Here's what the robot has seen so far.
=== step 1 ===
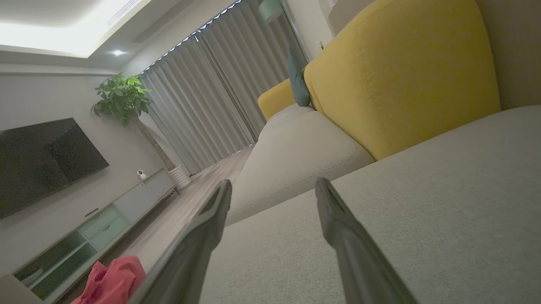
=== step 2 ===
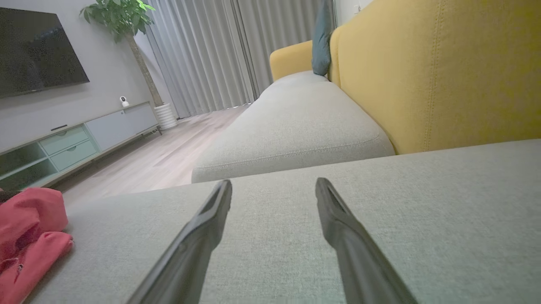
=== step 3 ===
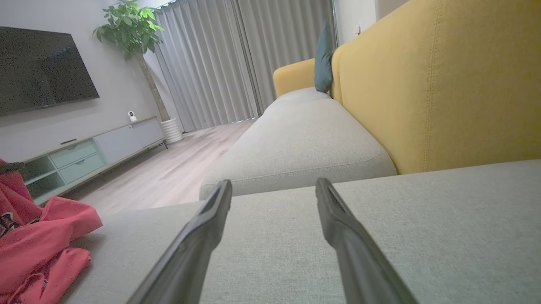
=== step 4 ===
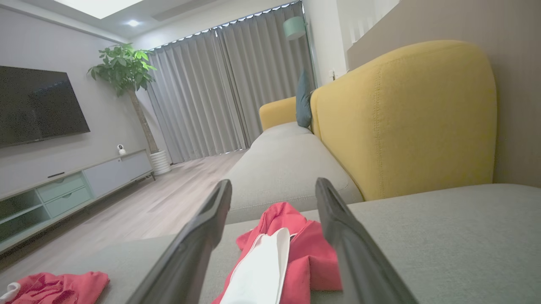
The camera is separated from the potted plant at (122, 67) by 2.91 metres.
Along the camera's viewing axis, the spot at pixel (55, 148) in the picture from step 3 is 1.73 metres out.
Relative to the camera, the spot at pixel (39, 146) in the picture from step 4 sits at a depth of 2.02 metres.
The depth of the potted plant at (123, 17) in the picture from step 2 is 2.65 metres.
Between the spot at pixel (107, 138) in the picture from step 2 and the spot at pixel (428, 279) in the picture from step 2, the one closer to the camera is the spot at pixel (428, 279) in the picture from step 2.
